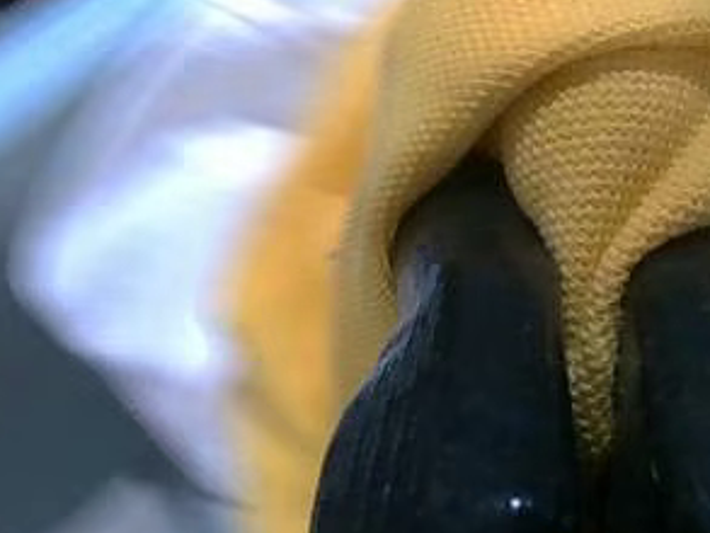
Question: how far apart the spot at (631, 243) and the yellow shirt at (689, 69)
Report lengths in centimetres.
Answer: approx 1.7 centimetres

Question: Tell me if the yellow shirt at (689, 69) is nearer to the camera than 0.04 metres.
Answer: Nope

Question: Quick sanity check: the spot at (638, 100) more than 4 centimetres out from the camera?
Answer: Yep

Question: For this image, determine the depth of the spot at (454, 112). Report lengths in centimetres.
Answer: Around 8.1 centimetres.

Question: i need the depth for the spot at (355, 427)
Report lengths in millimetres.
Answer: 67 millimetres from the camera.

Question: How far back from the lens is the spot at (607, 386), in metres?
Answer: I'd say 0.072 metres.

